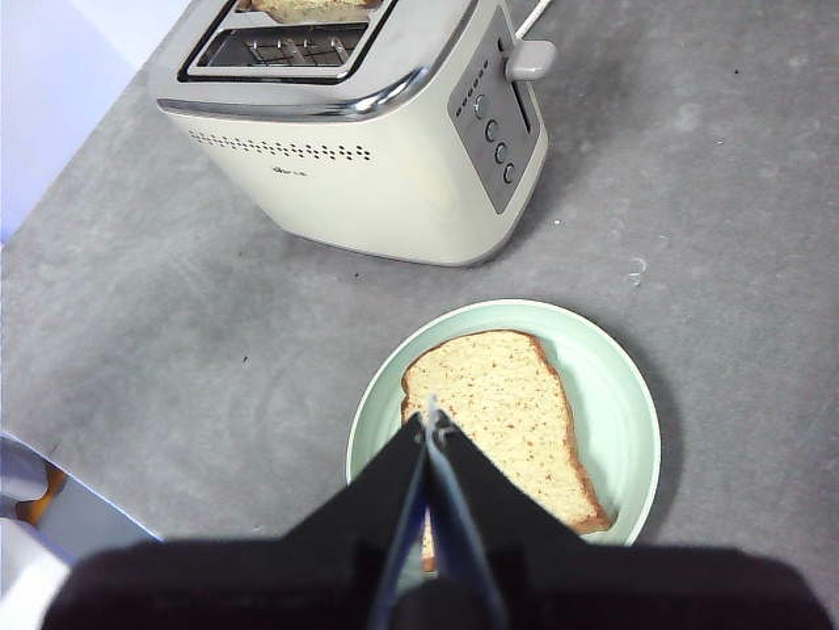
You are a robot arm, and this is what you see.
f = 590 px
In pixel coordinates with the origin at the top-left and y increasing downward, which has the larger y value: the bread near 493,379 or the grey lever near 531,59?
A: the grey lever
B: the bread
B
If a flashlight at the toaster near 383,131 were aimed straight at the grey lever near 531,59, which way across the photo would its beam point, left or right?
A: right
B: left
A
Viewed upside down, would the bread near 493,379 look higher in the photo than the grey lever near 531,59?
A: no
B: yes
B
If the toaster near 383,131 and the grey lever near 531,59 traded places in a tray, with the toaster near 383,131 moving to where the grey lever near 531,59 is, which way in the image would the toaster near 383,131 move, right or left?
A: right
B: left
A
